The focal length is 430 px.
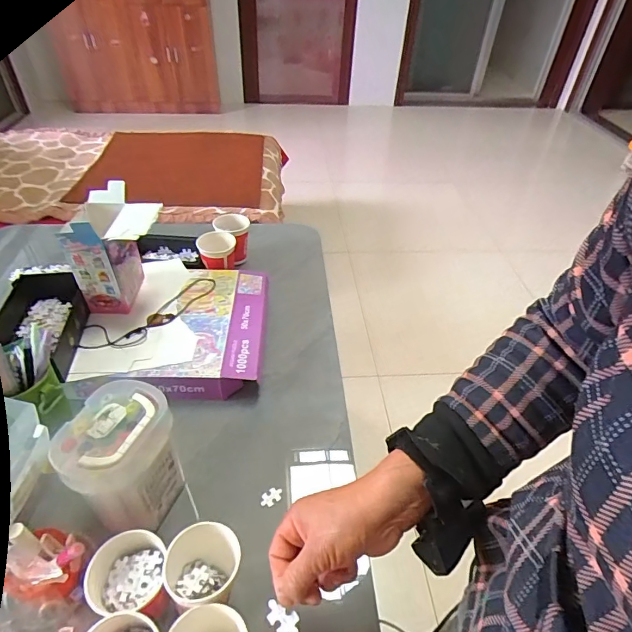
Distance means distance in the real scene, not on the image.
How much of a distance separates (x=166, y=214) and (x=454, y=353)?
1159 millimetres

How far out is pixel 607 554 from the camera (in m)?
0.165

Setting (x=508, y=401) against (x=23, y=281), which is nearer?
(x=508, y=401)

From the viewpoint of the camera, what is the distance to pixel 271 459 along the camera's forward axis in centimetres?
58.6

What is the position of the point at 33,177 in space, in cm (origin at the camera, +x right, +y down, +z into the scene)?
(-100.7, -49.4, 155.0)

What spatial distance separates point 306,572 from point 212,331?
1.402ft

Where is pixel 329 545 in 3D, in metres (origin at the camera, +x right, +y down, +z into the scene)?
(0.011, 0.174, 0.329)

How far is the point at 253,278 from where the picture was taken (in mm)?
793

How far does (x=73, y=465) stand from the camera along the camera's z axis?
403 mm

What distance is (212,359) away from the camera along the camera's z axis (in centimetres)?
64.6

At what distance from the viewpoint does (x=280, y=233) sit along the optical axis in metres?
0.964

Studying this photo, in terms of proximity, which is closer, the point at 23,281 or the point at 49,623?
the point at 49,623

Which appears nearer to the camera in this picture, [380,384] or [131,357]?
[131,357]

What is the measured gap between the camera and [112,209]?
0.667m

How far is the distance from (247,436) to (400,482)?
31.4 centimetres

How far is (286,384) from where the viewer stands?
0.686m

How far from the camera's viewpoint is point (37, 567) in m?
0.420

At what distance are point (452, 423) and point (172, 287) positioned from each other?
1.821ft

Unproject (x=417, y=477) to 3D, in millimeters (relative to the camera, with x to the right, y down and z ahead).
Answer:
(80, 127, 343)

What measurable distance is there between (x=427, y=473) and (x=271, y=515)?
264mm

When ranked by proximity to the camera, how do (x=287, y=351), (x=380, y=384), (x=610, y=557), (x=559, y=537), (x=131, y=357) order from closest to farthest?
(x=610, y=557) < (x=559, y=537) < (x=131, y=357) < (x=287, y=351) < (x=380, y=384)

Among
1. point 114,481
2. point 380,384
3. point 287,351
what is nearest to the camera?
point 114,481

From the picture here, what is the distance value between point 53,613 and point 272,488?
251 mm
